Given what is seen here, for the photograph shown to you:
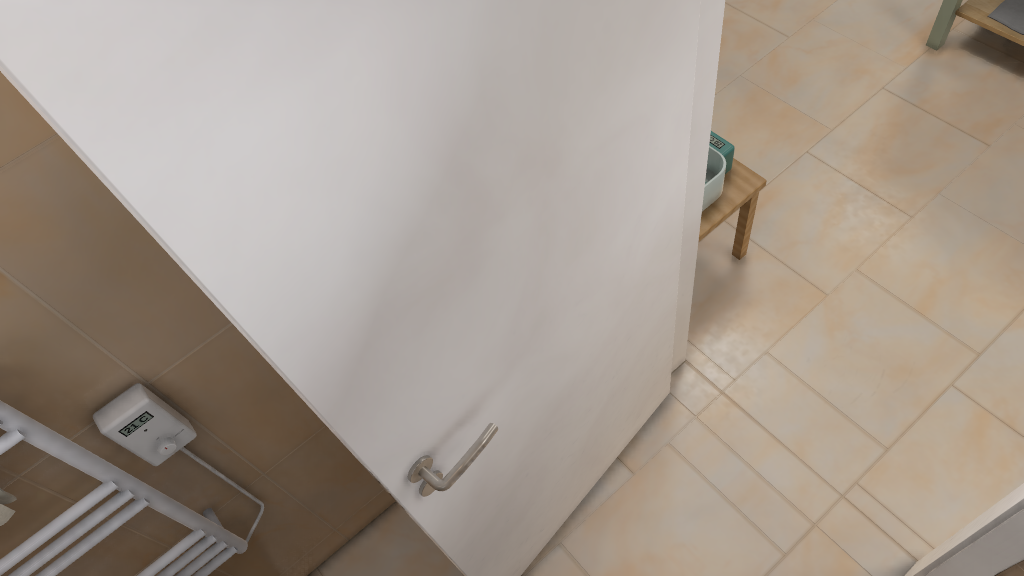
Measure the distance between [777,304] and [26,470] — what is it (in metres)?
2.118

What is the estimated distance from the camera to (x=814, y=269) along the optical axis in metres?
2.568

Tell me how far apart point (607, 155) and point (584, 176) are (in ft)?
0.190

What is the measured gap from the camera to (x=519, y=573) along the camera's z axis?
2142 millimetres

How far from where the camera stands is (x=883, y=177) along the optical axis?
272.6 centimetres

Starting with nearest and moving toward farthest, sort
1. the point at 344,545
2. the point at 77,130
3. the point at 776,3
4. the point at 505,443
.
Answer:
the point at 77,130
the point at 505,443
the point at 344,545
the point at 776,3

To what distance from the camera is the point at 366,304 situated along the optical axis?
3.010ft

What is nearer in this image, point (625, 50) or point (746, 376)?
point (625, 50)

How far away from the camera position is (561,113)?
40.59 inches

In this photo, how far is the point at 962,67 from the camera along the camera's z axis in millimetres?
2946

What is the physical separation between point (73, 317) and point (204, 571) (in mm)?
783

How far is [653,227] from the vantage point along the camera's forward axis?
1.525m

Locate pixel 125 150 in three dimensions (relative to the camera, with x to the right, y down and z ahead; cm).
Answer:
(-29.4, -10.5, 57.8)

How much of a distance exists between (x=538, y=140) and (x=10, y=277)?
763 millimetres

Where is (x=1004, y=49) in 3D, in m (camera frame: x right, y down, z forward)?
(1.924, -0.932, 2.964)

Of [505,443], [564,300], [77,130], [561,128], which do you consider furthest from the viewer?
[505,443]

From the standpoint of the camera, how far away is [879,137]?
2.823m

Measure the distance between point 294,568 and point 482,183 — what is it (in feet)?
5.372

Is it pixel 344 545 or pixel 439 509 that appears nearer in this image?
pixel 439 509

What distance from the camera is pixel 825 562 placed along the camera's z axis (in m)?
2.081

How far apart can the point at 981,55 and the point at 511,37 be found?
285.9 centimetres

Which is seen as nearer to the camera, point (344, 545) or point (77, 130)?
point (77, 130)

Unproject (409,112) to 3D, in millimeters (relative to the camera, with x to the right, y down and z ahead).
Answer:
(-108, -185, 798)
